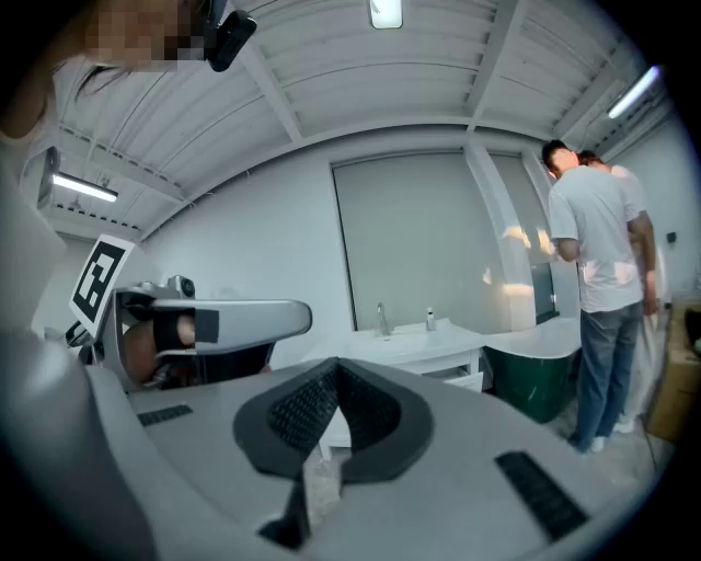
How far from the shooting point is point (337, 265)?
1.28m

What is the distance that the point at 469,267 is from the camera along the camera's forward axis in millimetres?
1245

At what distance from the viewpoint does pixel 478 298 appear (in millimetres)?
1214

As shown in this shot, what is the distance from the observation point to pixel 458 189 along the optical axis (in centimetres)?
129.6

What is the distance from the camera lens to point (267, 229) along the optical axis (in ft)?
4.64

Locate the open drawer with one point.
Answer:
[460, 378]

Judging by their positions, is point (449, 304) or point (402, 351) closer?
point (402, 351)

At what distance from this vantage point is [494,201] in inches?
44.51

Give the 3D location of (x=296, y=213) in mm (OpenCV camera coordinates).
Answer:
(-458, -591, 1374)

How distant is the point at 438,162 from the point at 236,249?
2.24m

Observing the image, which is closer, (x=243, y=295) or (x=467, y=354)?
(x=467, y=354)

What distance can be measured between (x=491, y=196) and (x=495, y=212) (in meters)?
0.15

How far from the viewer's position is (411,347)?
0.80 m

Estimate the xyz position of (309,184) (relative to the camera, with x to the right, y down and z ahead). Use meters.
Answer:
(-0.351, -0.871, 1.372)

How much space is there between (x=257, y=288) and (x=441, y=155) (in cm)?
227.2

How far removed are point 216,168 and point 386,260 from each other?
213.3cm

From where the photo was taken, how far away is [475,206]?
1259mm
